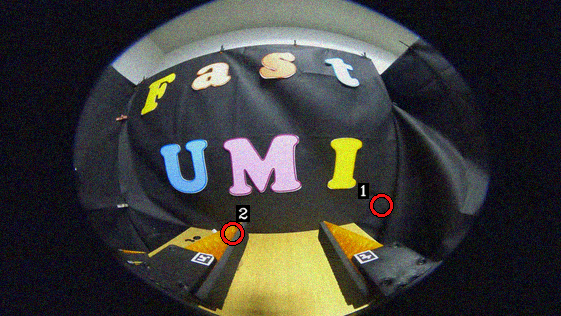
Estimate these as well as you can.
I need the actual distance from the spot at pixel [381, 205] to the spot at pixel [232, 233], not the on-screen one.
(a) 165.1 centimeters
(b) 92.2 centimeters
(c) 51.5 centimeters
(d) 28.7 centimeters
b
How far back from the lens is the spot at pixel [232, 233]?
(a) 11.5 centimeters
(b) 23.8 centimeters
a
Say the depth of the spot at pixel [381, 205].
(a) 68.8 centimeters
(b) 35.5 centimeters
a
